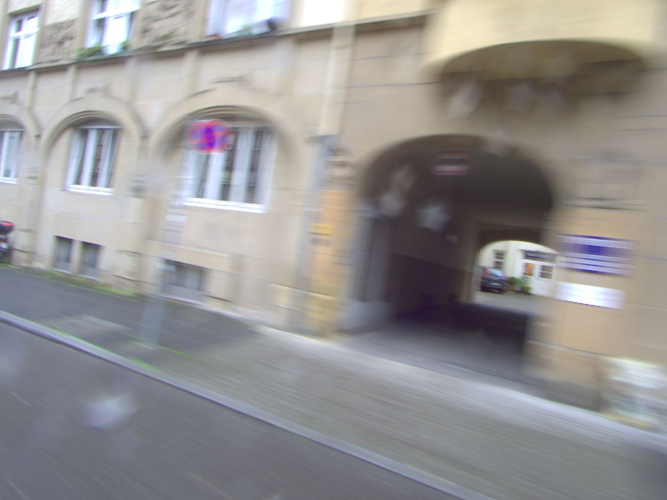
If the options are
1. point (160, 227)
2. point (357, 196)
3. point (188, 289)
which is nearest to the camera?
point (357, 196)

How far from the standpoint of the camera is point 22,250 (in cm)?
1129

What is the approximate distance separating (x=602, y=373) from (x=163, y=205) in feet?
27.8

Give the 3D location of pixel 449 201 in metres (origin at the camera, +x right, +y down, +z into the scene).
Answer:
(3.78, -1.50, 13.19)

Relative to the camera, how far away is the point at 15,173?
12.7m

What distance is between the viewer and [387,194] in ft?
29.3

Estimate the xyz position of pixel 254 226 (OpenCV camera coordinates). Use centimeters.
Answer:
(-145, -42, 776)

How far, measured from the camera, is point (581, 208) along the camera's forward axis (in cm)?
482

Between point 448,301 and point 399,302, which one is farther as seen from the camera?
point 448,301

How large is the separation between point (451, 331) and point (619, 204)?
467 centimetres

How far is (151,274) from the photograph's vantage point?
889 centimetres

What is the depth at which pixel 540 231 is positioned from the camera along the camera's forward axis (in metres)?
16.3

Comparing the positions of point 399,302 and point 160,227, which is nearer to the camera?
point 160,227

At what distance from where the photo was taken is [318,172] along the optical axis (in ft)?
22.3

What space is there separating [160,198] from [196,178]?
97cm

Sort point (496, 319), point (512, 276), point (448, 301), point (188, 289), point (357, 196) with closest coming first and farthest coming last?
1. point (357, 196)
2. point (188, 289)
3. point (496, 319)
4. point (448, 301)
5. point (512, 276)

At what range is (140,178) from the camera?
9.13 metres

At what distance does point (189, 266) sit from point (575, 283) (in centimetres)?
708

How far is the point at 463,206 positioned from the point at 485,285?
39.8 ft

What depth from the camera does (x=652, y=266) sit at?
454 centimetres

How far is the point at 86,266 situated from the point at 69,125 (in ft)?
11.6

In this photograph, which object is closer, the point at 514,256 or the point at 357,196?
the point at 357,196

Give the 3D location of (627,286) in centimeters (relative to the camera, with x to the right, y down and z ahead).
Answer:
(342, 41, 460)
